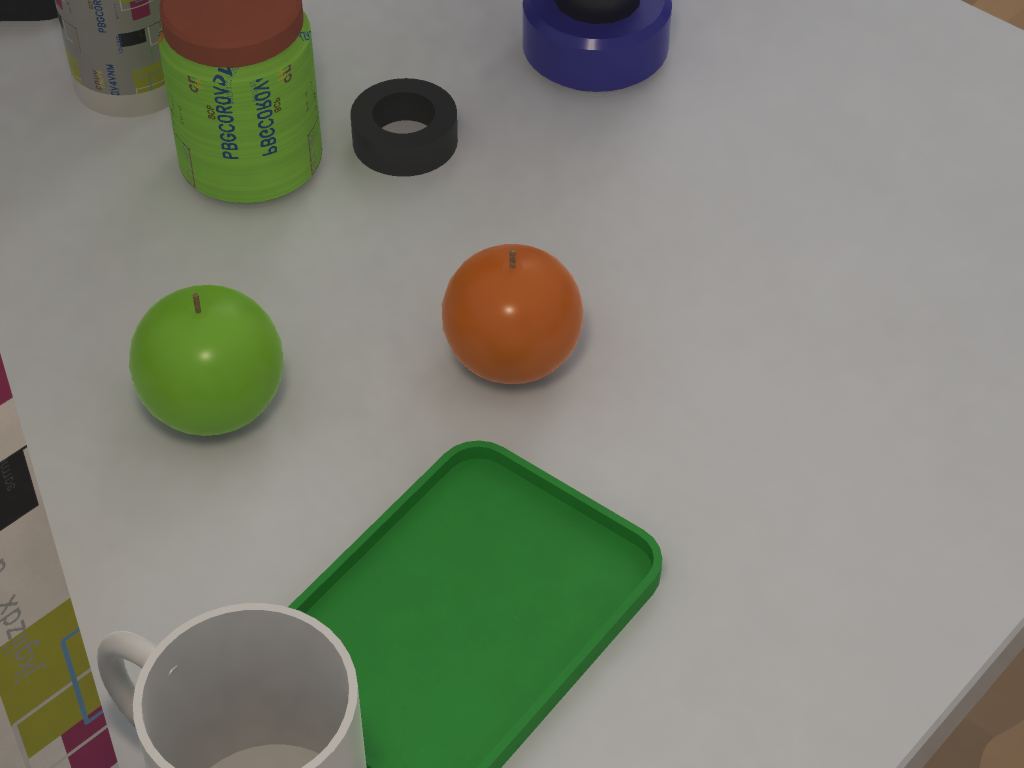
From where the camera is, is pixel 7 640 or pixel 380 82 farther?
pixel 380 82

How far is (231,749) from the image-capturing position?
0.768 metres

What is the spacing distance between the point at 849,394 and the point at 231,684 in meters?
0.324

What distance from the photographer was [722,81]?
1.047m

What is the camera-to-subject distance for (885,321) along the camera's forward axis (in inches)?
36.64

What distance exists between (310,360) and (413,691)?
190 millimetres

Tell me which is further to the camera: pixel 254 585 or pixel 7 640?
pixel 254 585

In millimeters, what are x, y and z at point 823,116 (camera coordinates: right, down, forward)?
(162, -139, 1028)

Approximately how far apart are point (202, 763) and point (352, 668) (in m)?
0.106

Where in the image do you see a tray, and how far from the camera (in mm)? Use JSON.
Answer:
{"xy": [478, 606], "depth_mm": 819}

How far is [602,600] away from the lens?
821 mm

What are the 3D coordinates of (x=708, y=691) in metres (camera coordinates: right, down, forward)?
(0.079, 0.124, 0.795)

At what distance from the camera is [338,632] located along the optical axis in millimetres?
810

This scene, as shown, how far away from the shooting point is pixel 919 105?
1.034 meters

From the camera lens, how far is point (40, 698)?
62.6 centimetres

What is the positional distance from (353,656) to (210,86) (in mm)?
287

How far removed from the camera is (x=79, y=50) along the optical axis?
39.43 inches

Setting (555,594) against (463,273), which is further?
(463,273)
